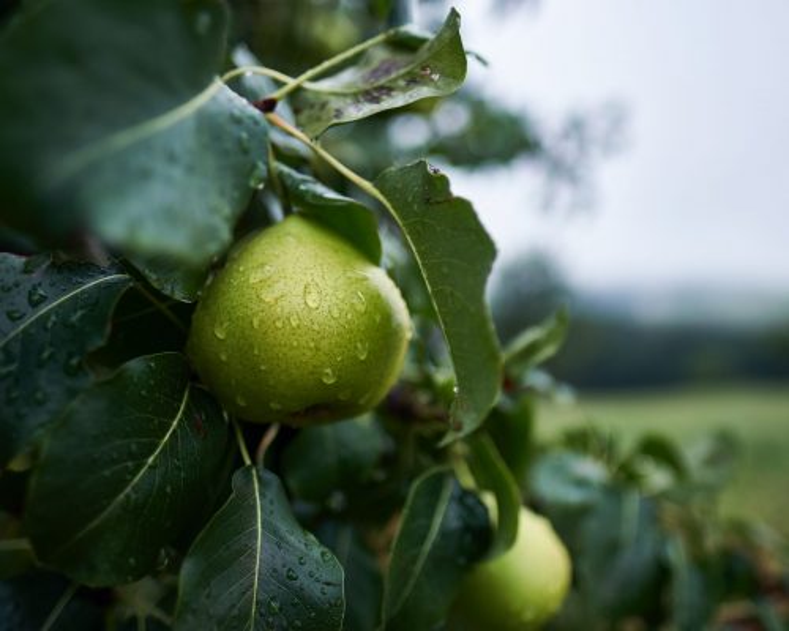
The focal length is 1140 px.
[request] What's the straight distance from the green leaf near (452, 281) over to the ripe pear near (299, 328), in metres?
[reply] Looks like 0.045m.
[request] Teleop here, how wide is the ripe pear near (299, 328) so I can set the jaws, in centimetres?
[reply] It's about 6.3cm across.
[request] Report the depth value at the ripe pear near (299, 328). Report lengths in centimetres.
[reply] It's roughly 32.0cm from the lens.
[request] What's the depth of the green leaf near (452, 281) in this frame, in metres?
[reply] About 0.321m.
